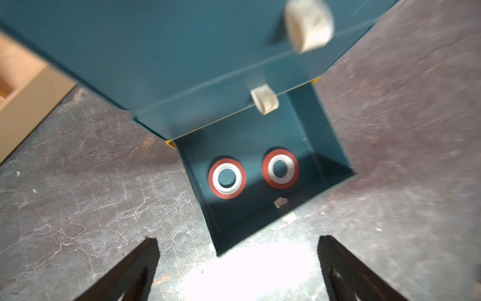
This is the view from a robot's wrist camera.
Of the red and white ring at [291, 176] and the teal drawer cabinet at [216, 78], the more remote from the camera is the red and white ring.
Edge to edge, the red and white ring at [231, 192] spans 0.053 meters.
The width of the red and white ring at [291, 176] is 0.056 meters.
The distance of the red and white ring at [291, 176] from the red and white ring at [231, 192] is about 0.091 meters.
